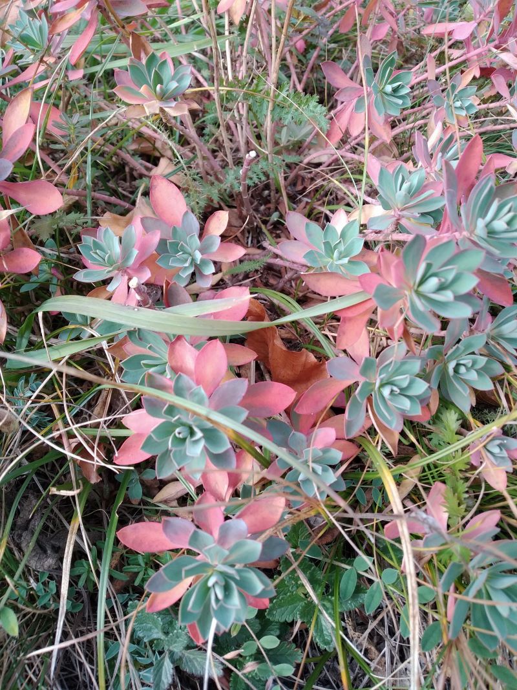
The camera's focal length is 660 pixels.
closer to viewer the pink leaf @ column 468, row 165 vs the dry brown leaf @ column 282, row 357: the pink leaf
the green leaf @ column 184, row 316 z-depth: 27.6 cm
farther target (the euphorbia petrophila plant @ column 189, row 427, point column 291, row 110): point column 291, row 110
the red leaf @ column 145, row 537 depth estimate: 26.7 cm
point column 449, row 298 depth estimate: 23.7 cm
